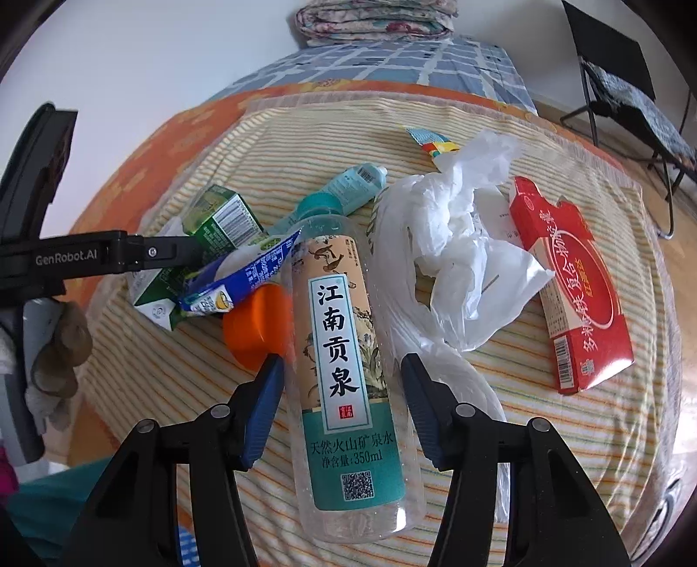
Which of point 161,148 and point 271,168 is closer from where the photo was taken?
point 271,168

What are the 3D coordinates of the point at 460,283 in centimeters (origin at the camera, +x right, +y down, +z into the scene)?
(5.3, -0.3, 11.4)

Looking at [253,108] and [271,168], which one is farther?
[253,108]

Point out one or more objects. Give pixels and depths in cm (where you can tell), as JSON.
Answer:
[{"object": "black folding chair", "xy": [618, 73]}, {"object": "folded floral quilt", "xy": [374, 19]}, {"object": "blue checked sheet", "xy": [392, 65], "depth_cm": 51.6}]

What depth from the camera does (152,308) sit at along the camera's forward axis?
0.149 meters

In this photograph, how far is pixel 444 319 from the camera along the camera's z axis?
12.3 cm

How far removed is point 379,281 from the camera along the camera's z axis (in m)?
0.146

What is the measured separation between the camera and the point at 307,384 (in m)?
0.098

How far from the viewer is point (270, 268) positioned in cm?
12.9

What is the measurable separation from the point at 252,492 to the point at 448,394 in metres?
0.130

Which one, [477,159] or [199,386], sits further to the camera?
[199,386]

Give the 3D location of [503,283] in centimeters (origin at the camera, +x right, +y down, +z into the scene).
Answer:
(7.6, -0.3, 11.1)

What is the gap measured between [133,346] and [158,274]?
0.314 feet

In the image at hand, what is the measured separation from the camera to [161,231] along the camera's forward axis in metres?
0.175

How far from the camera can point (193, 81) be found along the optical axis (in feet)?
1.983

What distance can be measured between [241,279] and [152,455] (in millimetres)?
86

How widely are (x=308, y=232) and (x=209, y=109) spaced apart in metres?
0.640

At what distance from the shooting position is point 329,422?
0.290ft
